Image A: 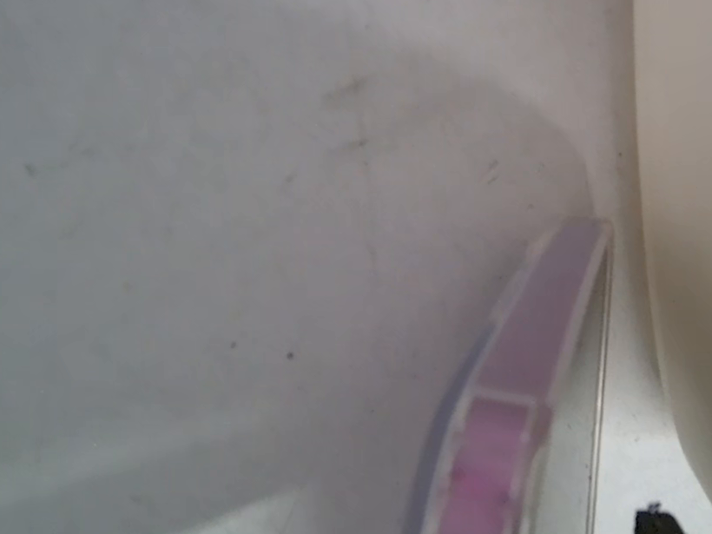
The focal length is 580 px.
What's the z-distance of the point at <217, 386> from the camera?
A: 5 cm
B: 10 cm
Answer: B: 10 cm
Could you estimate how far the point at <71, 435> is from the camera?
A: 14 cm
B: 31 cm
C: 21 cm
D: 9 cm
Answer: D: 9 cm
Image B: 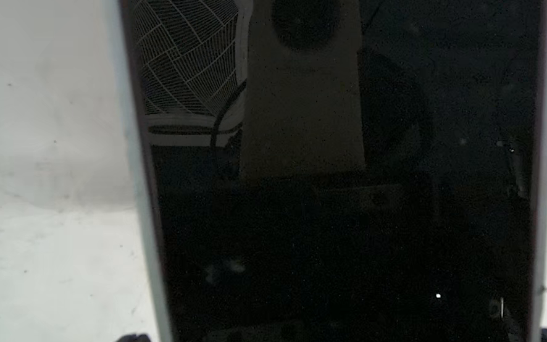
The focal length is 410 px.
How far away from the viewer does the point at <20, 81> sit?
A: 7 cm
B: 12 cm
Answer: B: 12 cm
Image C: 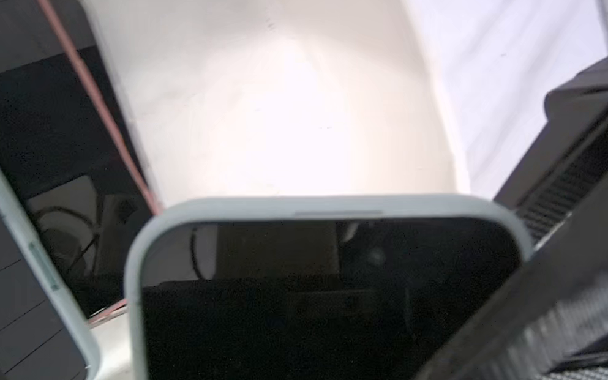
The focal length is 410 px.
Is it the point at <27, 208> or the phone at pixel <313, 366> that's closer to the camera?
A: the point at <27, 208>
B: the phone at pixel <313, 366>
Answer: B: the phone at pixel <313, 366>
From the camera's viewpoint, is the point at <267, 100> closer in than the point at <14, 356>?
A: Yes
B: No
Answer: B: No
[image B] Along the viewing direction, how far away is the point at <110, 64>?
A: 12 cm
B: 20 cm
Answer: A: 12 cm
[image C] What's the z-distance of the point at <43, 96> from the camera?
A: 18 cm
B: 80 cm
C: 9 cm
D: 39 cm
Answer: A: 18 cm
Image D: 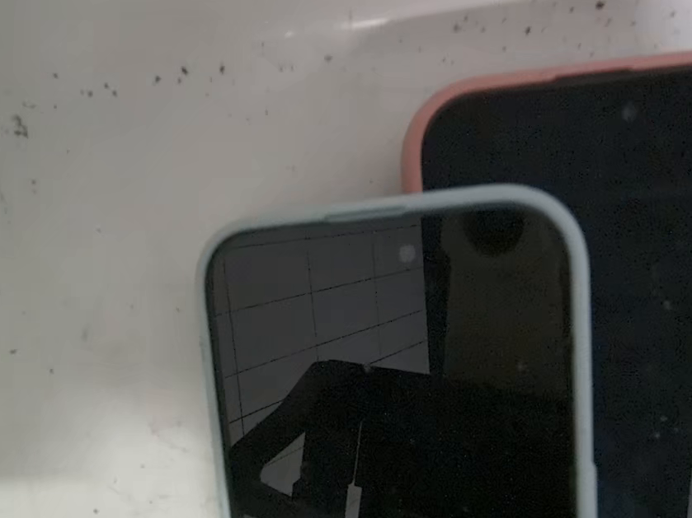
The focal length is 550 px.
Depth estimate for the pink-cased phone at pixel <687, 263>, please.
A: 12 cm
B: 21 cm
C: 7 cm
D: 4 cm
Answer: A: 12 cm
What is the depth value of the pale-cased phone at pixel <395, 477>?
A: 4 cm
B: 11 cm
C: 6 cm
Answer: B: 11 cm
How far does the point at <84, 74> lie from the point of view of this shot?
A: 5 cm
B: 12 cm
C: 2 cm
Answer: B: 12 cm
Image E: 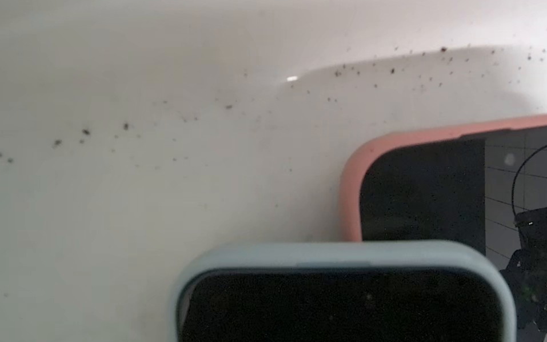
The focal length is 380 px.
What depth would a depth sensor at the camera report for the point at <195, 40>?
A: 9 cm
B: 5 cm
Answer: A: 9 cm
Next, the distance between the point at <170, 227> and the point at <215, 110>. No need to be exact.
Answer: 3 cm
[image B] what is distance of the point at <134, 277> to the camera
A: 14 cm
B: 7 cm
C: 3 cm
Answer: A: 14 cm
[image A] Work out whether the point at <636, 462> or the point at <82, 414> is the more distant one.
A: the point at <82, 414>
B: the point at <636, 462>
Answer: B: the point at <636, 462>
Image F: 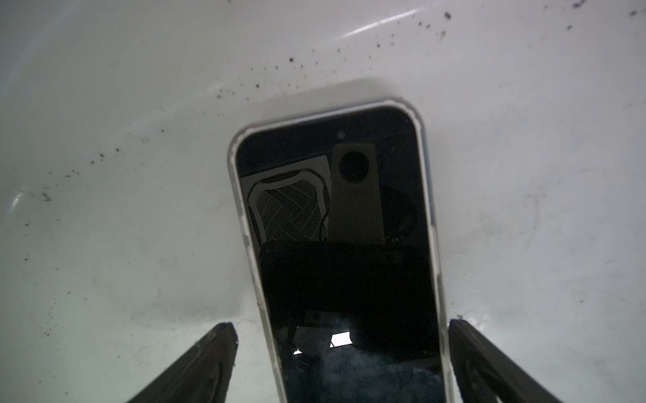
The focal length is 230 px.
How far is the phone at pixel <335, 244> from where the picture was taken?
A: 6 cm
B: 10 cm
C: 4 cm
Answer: B: 10 cm
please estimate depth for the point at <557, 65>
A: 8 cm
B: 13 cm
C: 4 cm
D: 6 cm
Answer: A: 8 cm
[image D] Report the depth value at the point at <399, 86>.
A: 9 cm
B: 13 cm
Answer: B: 13 cm
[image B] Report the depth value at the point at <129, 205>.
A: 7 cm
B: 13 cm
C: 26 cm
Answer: B: 13 cm
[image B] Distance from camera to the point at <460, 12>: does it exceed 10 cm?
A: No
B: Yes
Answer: A: No
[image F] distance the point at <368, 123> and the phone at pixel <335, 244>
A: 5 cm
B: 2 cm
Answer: A: 5 cm
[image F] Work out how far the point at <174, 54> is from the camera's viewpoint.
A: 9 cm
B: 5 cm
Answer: A: 9 cm
